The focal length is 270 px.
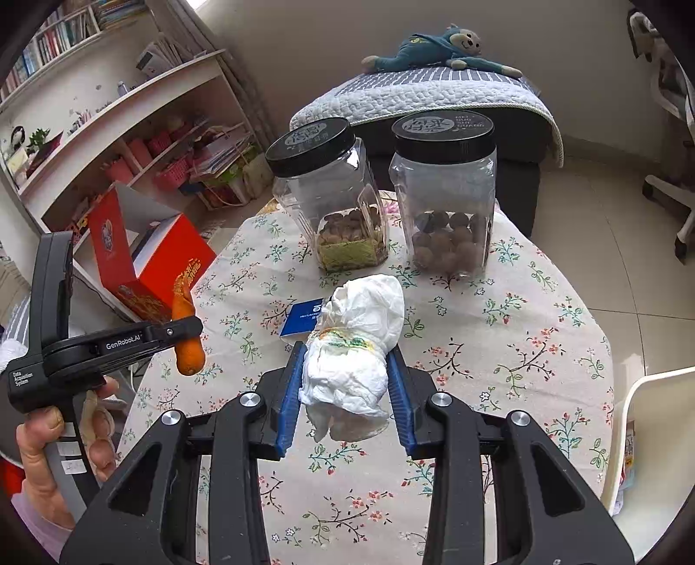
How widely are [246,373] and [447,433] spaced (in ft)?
0.91

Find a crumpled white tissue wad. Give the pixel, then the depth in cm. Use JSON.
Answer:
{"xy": [355, 344], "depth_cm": 9.9}

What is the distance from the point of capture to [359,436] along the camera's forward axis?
106mm

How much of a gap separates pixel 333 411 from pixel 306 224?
22.9 centimetres

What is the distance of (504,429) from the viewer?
2.44 inches

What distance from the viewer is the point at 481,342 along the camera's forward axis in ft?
0.75

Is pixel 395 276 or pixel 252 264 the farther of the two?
pixel 252 264

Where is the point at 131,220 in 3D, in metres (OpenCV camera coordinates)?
(-0.718, -0.211, 0.657)

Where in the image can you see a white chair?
(651, 425)

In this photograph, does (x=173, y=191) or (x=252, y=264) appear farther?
(x=173, y=191)

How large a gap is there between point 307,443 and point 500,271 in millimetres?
267

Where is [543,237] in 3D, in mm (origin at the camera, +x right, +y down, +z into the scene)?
(514, -122, 562)

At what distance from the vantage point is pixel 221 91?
91.0 cm

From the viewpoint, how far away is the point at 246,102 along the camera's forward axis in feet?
3.30

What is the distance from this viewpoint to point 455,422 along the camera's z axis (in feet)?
0.21

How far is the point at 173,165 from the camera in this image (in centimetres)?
96.9

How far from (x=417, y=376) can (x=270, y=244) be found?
369mm

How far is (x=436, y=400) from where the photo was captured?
0.244ft

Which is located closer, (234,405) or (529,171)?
(234,405)
